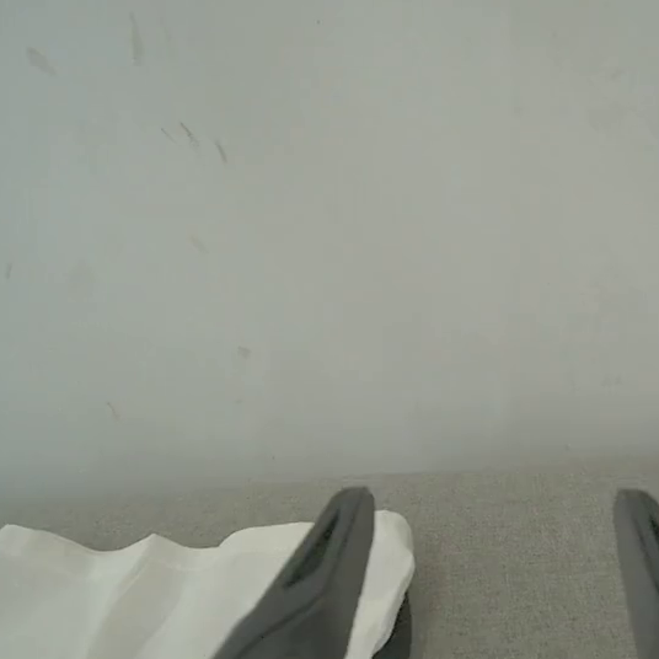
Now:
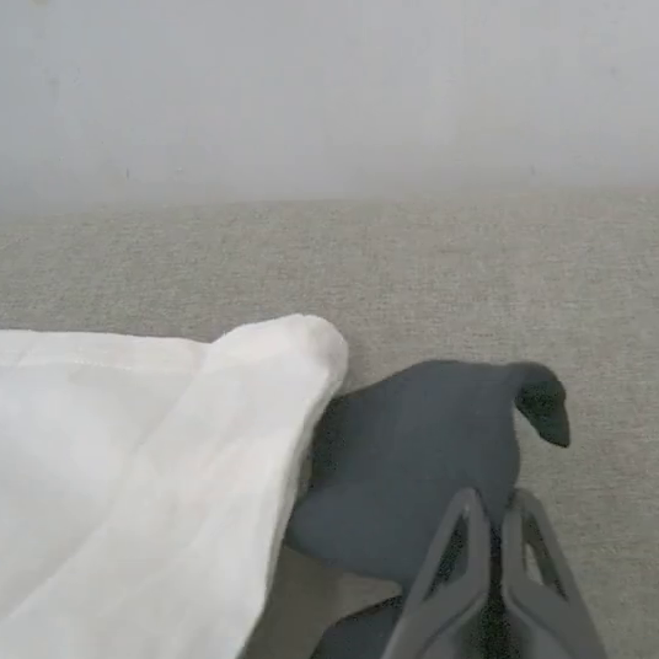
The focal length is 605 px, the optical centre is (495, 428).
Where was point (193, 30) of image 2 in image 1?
[336, 367]
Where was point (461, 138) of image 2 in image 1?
[511, 426]
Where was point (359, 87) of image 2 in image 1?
[441, 397]
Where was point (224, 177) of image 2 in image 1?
[338, 459]
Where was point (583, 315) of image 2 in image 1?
[609, 540]
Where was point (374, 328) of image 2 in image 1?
[464, 552]
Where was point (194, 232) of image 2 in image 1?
[337, 495]
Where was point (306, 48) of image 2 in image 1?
[408, 375]
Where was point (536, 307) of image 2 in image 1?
[576, 536]
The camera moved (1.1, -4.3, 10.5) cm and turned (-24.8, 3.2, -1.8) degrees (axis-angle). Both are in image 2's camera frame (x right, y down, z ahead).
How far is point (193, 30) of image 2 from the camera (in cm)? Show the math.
In image 1: (336, 367)
Lens distortion: too large to triangulate
Depth by eye: about 32.6 cm
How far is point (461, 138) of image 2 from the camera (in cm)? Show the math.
In image 1: (511, 426)
Lens distortion: small
With the camera's turn undone = (511, 426) rotated by (24.8, -3.2, 1.8) degrees = (481, 146)
Parallax in x = 481 - 461 = 20 px
Pixels from centre = 481 - 495 = -14 px
Depth = (focal length * move right - pixels from centre * move ahead) / parallax = (605 * 1.1 - (-14) * 10.5) / 20 = (665.5 - (-147)) / 20 = 812.5 / 20 = 40.6 cm
